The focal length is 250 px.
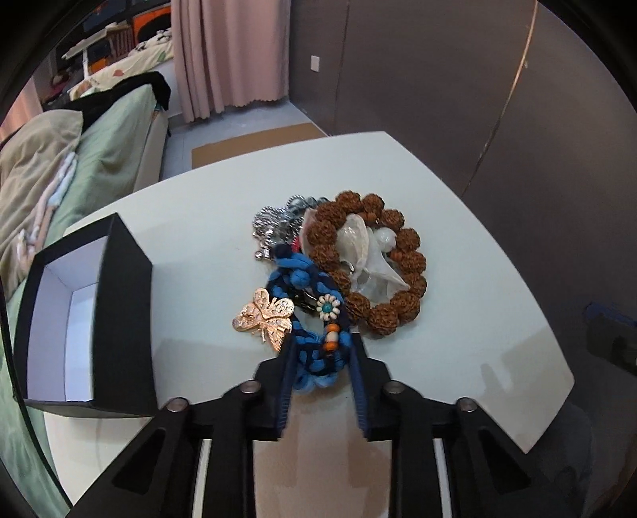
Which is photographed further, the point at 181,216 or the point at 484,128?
the point at 484,128

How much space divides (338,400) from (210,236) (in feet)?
0.490

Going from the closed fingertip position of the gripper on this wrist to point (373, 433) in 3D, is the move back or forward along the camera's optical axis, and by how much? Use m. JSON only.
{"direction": "back", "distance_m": 0.066}

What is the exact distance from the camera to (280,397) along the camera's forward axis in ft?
0.251

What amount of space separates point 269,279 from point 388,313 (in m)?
0.073

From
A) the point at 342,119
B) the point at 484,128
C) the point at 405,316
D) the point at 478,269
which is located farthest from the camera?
the point at 342,119

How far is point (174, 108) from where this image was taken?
1.046 metres

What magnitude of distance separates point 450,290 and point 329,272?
0.305 feet

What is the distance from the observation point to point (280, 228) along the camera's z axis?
17.9cm

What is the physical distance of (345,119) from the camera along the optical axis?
924mm

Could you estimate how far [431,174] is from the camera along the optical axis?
234mm

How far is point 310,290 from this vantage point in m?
0.137

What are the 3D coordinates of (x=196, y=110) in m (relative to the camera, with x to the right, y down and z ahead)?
(-0.762, -1.019, 1.106)

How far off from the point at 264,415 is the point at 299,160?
0.235 meters

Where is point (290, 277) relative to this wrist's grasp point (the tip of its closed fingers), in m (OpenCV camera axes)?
(-0.017, -0.035, 0.010)

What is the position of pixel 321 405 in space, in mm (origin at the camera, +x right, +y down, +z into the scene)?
(0, 70, 121)

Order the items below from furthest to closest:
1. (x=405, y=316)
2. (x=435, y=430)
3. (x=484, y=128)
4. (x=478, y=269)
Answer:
(x=484, y=128), (x=478, y=269), (x=405, y=316), (x=435, y=430)

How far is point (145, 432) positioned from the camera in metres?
0.048

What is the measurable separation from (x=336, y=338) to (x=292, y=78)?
173.0cm

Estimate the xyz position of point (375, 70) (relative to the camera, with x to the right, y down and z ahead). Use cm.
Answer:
(19.2, -72.3, 61.9)

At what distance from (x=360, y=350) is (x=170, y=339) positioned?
0.390ft

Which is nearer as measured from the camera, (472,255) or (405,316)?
(405,316)

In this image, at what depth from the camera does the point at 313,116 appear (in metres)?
1.181

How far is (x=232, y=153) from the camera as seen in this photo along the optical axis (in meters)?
1.016

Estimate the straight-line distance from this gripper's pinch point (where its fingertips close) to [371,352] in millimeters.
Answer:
33

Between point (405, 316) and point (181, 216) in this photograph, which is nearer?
point (405, 316)

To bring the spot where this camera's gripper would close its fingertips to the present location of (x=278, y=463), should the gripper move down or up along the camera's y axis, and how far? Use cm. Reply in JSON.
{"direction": "down", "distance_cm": 6.4}
